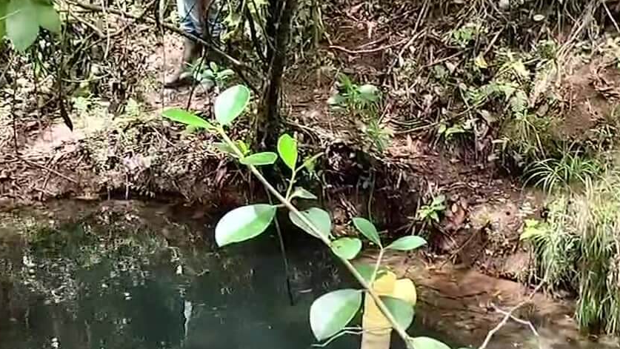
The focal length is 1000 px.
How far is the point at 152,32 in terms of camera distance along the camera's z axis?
206 inches

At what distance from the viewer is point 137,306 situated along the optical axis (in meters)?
4.42

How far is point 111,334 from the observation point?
421 centimetres

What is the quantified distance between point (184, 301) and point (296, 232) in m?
0.78

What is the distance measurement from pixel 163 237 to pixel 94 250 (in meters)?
0.35

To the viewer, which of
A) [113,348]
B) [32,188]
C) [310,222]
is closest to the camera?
[310,222]

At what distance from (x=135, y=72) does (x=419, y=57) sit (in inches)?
60.3

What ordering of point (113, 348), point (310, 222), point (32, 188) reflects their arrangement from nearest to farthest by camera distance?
point (310, 222) < point (113, 348) < point (32, 188)

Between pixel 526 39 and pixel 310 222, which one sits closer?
pixel 310 222

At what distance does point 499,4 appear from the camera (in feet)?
17.4

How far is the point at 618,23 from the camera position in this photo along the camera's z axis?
5.34 m

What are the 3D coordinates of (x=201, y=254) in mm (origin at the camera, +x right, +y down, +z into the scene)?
(-524, 384, 4794)

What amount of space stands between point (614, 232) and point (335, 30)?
1.87m

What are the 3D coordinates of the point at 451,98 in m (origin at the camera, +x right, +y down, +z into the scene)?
(0.71, -0.39, 5.27)

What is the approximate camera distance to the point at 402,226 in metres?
5.04

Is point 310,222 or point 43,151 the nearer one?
point 310,222

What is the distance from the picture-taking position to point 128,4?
4.58 m

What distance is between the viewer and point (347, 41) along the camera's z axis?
5.51 m

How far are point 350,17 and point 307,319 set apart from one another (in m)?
1.88

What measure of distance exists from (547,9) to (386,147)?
1.12 meters

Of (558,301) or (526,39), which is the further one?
(526,39)

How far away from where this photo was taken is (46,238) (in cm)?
471

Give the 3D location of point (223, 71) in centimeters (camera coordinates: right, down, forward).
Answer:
(-44, -53, 507)
